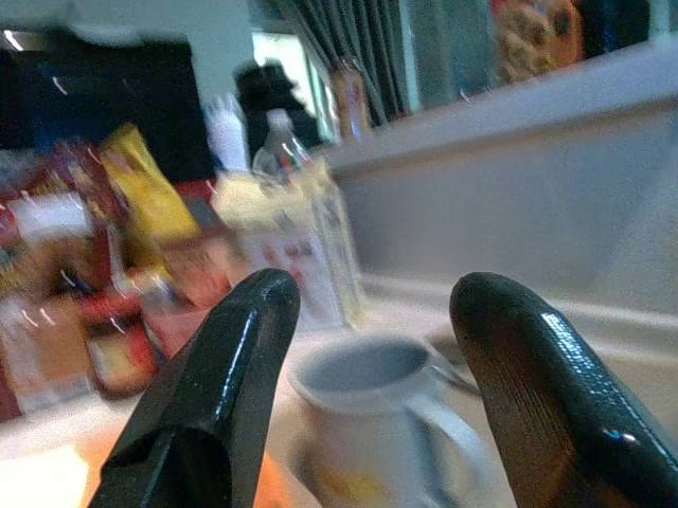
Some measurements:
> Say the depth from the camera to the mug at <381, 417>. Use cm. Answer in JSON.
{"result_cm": 22.1}
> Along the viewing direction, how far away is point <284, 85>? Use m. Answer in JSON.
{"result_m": 1.017}
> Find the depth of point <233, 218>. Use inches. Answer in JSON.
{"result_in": 20.7}
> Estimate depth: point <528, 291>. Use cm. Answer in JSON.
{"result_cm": 8.6}
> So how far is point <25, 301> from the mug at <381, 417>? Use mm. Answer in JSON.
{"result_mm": 403}
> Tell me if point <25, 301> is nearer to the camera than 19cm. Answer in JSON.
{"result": false}
